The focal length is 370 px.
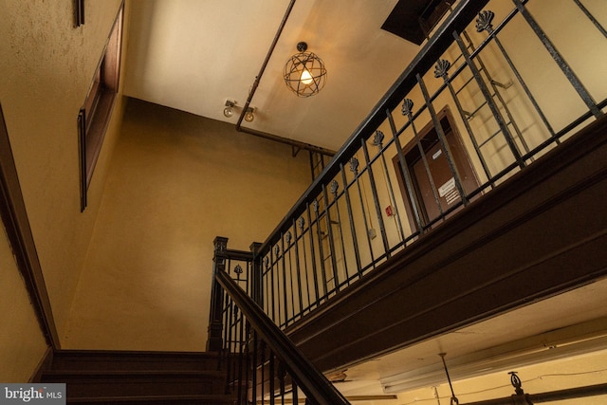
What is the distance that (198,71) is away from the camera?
13.5 ft

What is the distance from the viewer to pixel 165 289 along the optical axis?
171 inches

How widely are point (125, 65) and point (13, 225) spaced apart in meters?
3.14

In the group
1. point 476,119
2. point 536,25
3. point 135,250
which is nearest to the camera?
point 536,25

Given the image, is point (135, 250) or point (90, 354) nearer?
point (90, 354)

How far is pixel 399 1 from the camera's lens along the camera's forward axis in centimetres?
383

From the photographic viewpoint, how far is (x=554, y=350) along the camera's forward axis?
1806 millimetres

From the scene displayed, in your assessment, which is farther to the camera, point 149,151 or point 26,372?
point 149,151

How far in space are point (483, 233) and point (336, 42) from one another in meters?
3.33

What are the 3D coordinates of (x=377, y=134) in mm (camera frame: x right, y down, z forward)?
(350, -326, 1787)

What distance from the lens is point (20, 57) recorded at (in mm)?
1313

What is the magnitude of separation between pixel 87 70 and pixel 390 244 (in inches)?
128

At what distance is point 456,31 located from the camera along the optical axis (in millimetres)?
1482

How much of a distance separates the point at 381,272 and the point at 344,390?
181 cm

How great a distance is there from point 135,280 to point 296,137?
2.72 meters

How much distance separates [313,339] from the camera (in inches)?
79.8

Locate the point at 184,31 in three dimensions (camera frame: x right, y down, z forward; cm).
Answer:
(-117, -167, 368)

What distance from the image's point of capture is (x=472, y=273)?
1209 mm

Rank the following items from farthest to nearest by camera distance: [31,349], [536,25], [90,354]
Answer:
1. [90,354]
2. [31,349]
3. [536,25]

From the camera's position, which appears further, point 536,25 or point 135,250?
point 135,250

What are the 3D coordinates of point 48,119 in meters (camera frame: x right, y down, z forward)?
(-1.16, -0.38, 1.70)

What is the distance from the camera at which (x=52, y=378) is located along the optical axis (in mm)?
2199

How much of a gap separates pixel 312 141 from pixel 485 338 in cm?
402
